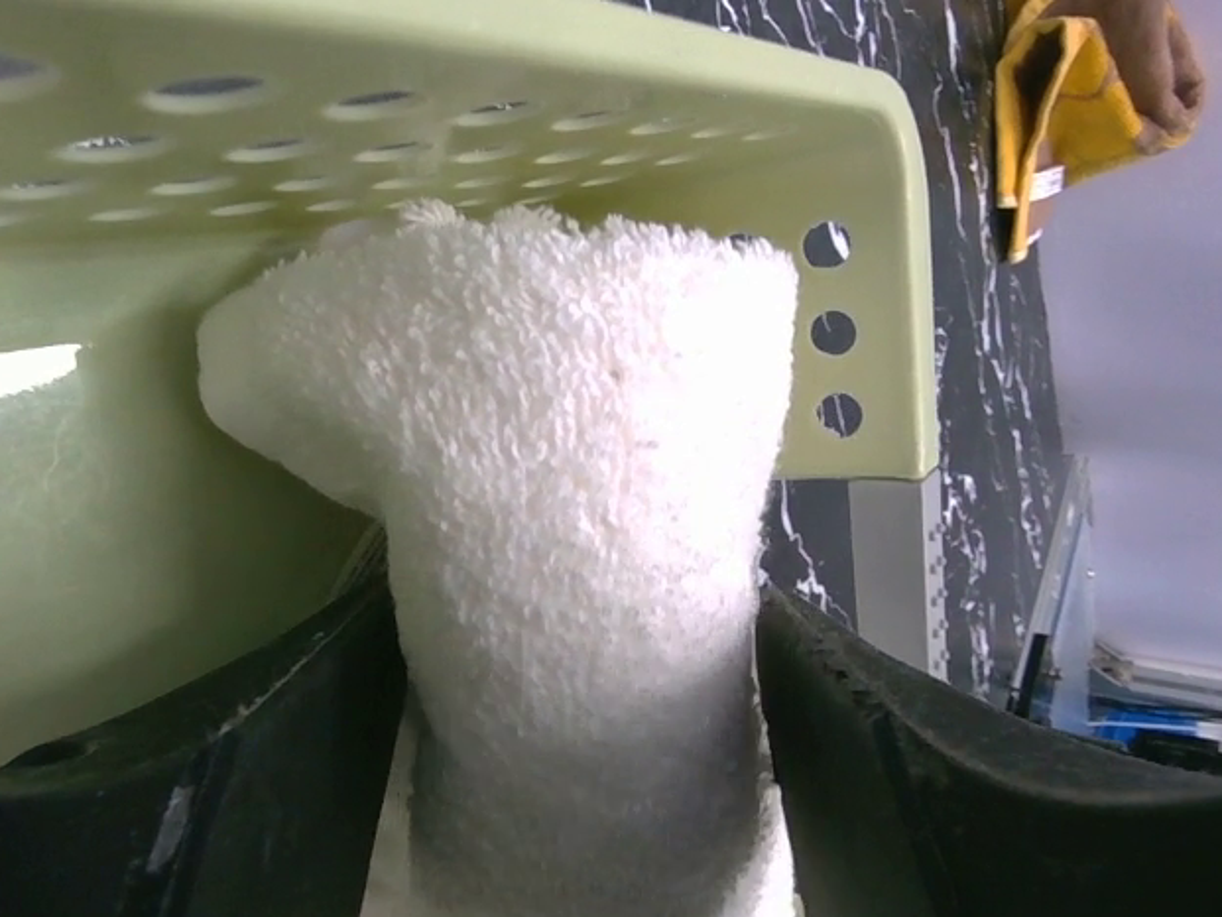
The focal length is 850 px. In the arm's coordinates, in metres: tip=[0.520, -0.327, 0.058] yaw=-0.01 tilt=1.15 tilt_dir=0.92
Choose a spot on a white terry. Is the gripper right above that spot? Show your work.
White terry: at (508, 374)
Where the gripper would land: (446, 569)
Gap right in the picture ≈ -0.045 m, ignoring height (the point only appears right of the landing spot because of the viewpoint)
Gap up in the picture ≈ 0.034 m
Picture right, in the arm's axes = (cos(yaw), sin(yaw)) = (cos(-0.01), sin(-0.01)) = (1.000, -0.010)
Picture up, in the arm's axes = (-sin(yaw), cos(yaw)) = (0.010, 1.000)
Move = gap right × picture right + gap up × picture up = -0.045 × (1.000, -0.010) + 0.034 × (0.010, 1.000) = (-0.045, 0.034) m
New position = tip + move = (0.520, -0.327) + (-0.045, 0.034) = (0.475, -0.293) m
Length of the move = √((-0.045)² + 0.034²) = 0.056 m
Lined up (within 0.02 m)? 0.056 ≥ 0.02, so no
